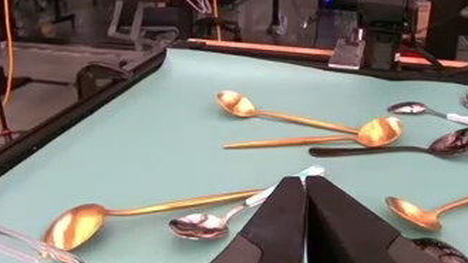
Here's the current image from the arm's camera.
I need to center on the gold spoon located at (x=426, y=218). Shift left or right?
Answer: Right
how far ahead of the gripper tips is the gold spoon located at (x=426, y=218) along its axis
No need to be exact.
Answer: 9 in
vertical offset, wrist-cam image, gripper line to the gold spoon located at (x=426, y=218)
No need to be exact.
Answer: 6 in down
